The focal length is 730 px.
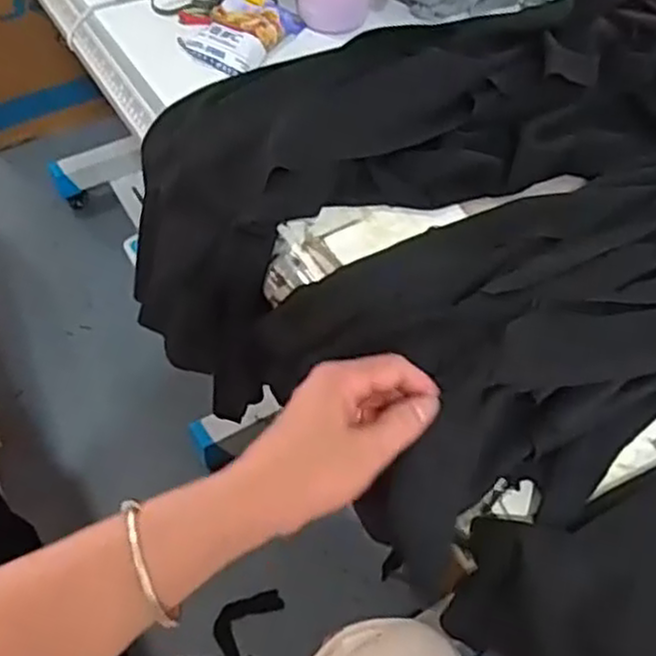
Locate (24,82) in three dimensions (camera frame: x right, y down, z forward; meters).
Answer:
(-0.710, -0.574, 1.682)

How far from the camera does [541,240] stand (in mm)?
525

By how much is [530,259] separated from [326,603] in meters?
0.836

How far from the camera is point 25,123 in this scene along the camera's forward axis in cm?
174.0

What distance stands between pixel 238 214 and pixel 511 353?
0.245 m

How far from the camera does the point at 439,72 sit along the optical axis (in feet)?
2.019

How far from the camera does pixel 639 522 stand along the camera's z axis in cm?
42.4

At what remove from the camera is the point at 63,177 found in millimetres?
1563

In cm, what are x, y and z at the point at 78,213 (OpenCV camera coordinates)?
(-57.1, -26.3, 165.9)

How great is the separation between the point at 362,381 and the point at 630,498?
0.174 metres

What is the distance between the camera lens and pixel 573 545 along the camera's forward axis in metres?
0.411

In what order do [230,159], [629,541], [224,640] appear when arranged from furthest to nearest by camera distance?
[224,640] → [230,159] → [629,541]

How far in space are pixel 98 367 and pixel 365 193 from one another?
0.964 m

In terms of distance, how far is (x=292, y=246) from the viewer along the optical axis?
573mm

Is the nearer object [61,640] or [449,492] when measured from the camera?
[61,640]

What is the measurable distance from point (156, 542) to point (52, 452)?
1.033 metres

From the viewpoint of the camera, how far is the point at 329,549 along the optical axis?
3.969 feet

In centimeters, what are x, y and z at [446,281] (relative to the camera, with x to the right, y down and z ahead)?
(8.3, -3.3, 51.4)

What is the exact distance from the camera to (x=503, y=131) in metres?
0.624

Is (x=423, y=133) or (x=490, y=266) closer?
(x=490, y=266)

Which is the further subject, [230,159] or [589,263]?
[230,159]

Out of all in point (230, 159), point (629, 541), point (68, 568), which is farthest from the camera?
point (230, 159)

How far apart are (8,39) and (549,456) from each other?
1.614m
